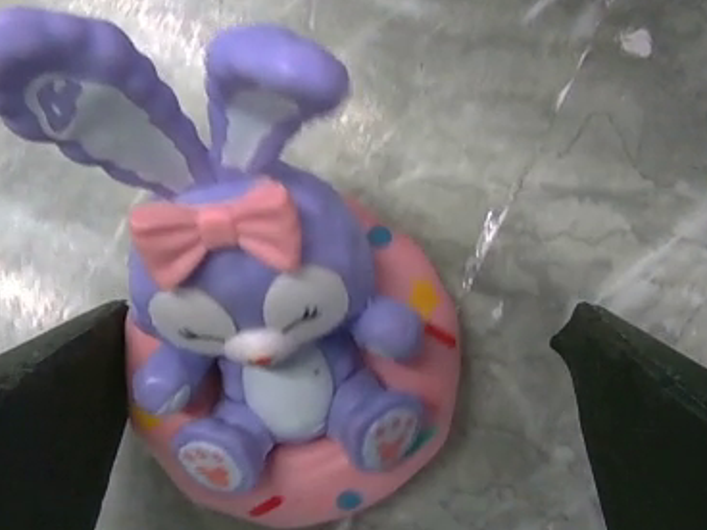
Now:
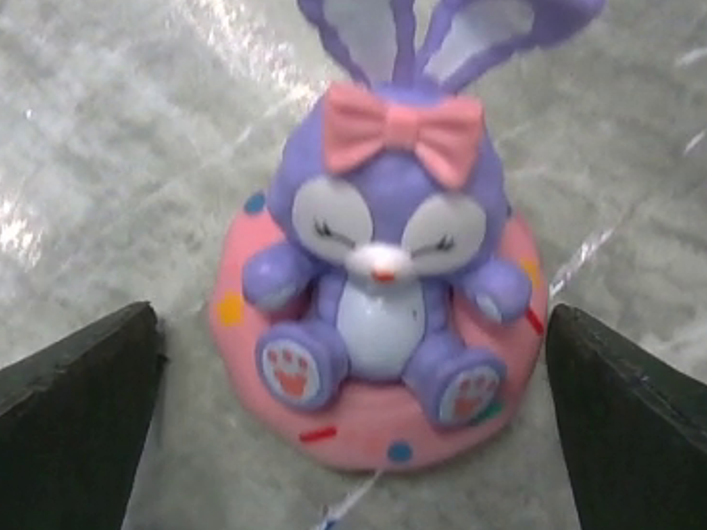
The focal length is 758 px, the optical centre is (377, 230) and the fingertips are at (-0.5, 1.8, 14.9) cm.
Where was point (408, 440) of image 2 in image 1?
[352, 487]
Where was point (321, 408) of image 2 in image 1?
[255, 486]
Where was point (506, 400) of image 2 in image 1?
[438, 421]
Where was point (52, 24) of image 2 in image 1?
out of view
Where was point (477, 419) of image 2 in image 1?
[411, 450]
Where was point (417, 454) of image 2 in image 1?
[366, 495]
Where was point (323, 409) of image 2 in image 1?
[258, 486]
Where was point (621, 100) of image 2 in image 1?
[478, 76]
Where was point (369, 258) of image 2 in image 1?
[242, 347]
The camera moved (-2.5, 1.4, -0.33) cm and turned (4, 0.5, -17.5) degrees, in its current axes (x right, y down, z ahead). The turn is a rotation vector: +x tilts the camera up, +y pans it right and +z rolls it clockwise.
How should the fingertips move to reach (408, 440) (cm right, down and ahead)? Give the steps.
Same point in image 1: (352, 487)
Lens distortion: small
Corrected for the turn = (352, 487) rotated by (-4, -0.5, 17.5) degrees = (258, 526)
Parallax in x = 258 - 408 = -150 px
Pixels from centre = 258 - 377 = -119 px
Depth = (focal length * move right - pixels from centre * move ahead) / parallax = (758 * (-2.5) - (-119) * (-0.33)) / (-150) = (-1895 - 39.27) / (-150) = -1934.27 / (-150) = 12.9 cm
Right of the camera = (x - centre x) * depth / focal length = (408 - 377) * 12.9 / 758 = 0.5 cm
Down from the camera = (y - centre y) * depth / focal length = (440 - 230) * 12.9 / 758 = 3.6 cm
From the fingertips = (right, down, depth) - fingertips = (0.5, 3.6, 12.9) - (-0.5, 1.8, 14.9) = (1.0, 1.8, -2.0) cm
Is that point where the fingertips would close? maybe
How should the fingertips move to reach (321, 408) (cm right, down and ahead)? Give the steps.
Same point in image 1: (255, 486)
Lens distortion: small
Corrected for the turn = (255, 486) rotated by (-4, -0.5, 17.5) degrees = (164, 495)
Parallax in x = 164 - 321 = -157 px
Pixels from centre = 164 - 377 = -213 px
Depth = (focal length * move right - pixels from centre * move ahead) / parallax = (758 * (-2.5) - (-213) * (-0.33)) / (-157) = (-1895 - 70.29) / (-157) = -1965.29 / (-157) = 12.5 cm
Right of the camera = (x - centre x) * depth / focal length = (321 - 377) * 12.5 / 758 = -0.9 cm
Down from the camera = (y - centre y) * depth / focal length = (408 - 230) * 12.5 / 758 = 2.9 cm
From the fingertips = (right, down, depth) - fingertips = (-0.9, 2.9, 12.5) - (-0.5, 1.8, 14.9) = (-0.4, 1.1, -2.4) cm
Is that point where the fingertips would close? maybe
